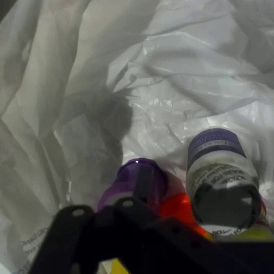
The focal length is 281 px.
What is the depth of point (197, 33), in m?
0.19
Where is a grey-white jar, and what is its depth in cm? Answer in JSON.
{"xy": [223, 178], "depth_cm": 15.6}
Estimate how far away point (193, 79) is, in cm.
19.7
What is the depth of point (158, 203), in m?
0.22
